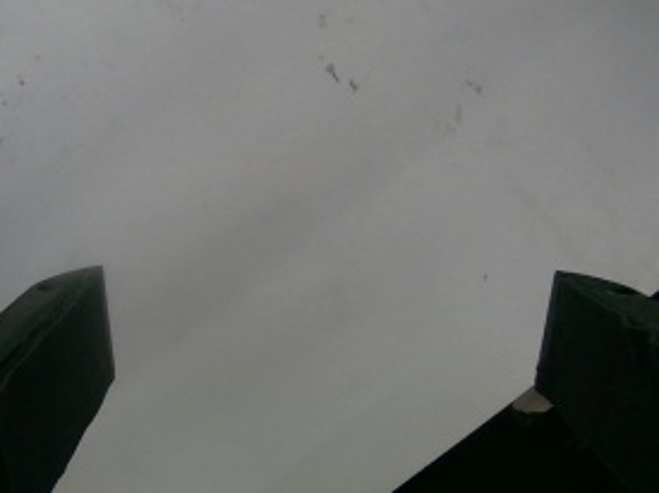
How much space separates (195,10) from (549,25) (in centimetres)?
14.7

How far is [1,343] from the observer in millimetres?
65

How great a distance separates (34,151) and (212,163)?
0.07 m

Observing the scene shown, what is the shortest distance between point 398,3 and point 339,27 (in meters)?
0.03

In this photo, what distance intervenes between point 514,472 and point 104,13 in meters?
0.26

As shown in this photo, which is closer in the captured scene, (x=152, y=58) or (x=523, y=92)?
(x=152, y=58)

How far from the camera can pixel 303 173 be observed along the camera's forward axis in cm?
21.6

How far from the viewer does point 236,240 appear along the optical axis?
0.21m

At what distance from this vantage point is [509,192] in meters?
0.23

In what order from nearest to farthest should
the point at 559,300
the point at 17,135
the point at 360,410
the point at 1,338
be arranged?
1. the point at 1,338
2. the point at 559,300
3. the point at 17,135
4. the point at 360,410

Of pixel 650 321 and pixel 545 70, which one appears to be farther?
pixel 545 70

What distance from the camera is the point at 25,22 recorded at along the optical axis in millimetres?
193

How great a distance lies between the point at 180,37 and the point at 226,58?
2.0 cm

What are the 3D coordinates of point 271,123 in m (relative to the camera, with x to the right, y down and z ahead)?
(-0.024, -0.050, 0.213)

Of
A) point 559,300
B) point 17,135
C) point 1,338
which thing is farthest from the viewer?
point 17,135

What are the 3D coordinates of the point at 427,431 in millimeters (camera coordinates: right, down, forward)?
(43, 82, 234)

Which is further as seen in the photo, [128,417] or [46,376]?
[128,417]

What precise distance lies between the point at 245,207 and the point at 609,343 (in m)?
0.16

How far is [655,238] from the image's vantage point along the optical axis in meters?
0.24

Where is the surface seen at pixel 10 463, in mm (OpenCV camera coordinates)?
(-40, 27, 60)

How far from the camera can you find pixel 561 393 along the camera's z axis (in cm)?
9.2

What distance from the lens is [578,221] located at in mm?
239

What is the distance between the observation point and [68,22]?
0.644 feet
